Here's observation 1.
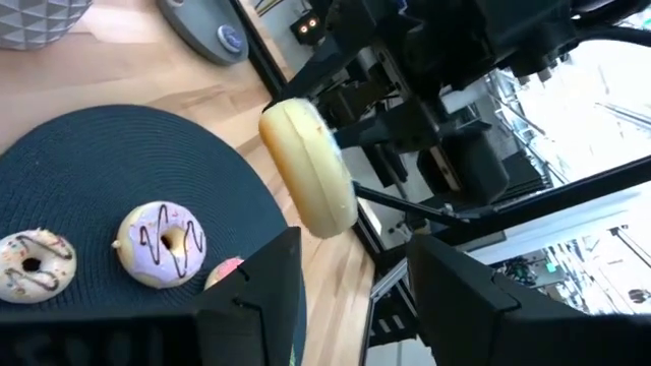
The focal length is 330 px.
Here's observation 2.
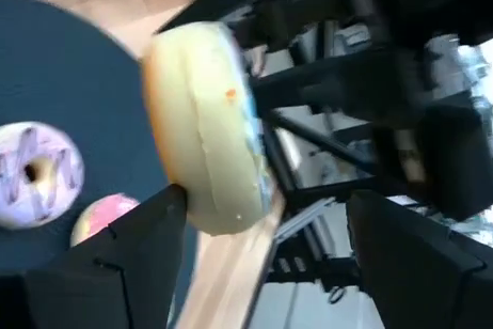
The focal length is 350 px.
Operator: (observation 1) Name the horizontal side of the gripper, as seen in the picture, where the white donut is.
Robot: Left.
